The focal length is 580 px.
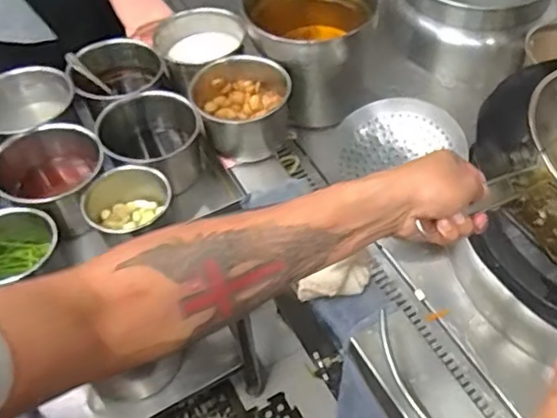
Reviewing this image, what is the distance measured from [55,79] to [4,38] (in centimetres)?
27.5

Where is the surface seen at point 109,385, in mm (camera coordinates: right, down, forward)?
(-370, 397, 1344)

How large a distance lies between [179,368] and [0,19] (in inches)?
32.45

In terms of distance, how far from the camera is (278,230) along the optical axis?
435mm

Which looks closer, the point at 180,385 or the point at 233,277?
the point at 233,277

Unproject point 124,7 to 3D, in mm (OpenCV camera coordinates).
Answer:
(-307, -411, 1244)

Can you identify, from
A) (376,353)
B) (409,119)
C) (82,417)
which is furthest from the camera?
(82,417)

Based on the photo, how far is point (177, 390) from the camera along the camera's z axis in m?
1.350

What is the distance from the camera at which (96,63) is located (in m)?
1.117

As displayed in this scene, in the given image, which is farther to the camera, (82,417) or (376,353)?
(82,417)

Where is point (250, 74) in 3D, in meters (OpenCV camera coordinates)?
(-0.042, -0.227, 0.999)

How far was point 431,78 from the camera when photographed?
47.27 inches

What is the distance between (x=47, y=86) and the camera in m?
1.069

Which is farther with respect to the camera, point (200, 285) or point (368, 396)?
point (368, 396)

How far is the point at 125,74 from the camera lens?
3.698 feet

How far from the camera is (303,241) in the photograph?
1.444ft

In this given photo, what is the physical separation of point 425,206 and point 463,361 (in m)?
0.438

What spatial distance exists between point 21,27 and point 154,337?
1.030 m

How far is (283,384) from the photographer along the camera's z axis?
1504 mm

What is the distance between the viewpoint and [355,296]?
2.589ft

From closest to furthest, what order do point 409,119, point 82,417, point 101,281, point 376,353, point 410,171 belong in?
point 101,281 → point 410,171 → point 376,353 → point 409,119 → point 82,417

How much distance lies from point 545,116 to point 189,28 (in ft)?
2.096

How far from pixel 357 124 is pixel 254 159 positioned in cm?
19.0
